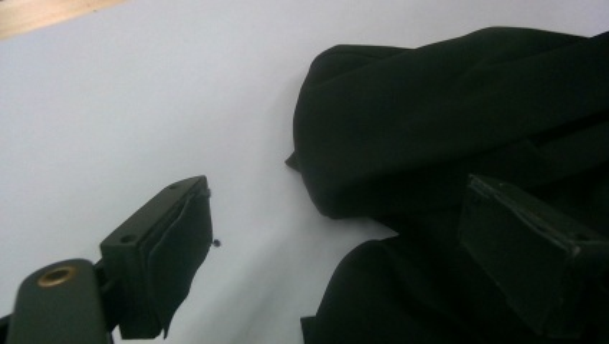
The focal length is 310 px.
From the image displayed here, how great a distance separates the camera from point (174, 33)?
23.1 centimetres

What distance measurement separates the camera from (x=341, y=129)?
15.8 centimetres

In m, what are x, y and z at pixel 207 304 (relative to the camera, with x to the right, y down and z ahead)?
(-0.041, 0.056, 0.130)

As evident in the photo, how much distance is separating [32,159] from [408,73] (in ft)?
0.66

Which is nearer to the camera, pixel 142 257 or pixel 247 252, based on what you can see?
pixel 142 257

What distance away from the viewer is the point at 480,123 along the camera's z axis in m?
0.16

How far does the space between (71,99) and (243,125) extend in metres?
0.10

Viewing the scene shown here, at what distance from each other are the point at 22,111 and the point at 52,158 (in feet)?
0.14

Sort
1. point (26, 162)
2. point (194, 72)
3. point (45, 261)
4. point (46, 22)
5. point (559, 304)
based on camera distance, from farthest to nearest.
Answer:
point (46, 22) → point (194, 72) → point (26, 162) → point (45, 261) → point (559, 304)

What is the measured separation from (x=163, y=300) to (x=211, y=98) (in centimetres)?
15.3

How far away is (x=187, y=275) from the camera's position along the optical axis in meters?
0.08

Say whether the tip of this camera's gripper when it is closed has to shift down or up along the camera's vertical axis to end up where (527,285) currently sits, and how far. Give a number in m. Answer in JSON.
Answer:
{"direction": "down", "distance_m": 0.018}

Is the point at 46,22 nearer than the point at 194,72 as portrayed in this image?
No

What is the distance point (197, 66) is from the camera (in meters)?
0.21

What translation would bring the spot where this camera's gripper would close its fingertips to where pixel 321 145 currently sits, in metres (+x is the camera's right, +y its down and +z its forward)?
(-0.002, -0.021, 0.042)

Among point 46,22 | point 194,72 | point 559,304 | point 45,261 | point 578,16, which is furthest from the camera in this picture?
point 578,16

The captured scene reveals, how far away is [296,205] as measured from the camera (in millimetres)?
160

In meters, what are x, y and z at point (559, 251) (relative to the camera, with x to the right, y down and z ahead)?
(0.051, 0.016, 0.062)

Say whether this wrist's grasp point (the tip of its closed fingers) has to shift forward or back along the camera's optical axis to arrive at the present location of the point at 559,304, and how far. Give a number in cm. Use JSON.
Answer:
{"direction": "back", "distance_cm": 5.2}

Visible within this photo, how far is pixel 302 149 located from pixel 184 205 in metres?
0.09

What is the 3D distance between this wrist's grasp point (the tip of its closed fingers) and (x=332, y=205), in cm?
3.1

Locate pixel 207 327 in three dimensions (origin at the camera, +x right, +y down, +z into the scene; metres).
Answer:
(-0.039, 0.063, 0.125)

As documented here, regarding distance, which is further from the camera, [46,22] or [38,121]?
[46,22]

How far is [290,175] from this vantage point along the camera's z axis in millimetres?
169

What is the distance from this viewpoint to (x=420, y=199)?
14.9 cm

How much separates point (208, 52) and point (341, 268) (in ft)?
0.58

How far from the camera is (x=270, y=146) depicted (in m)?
0.18
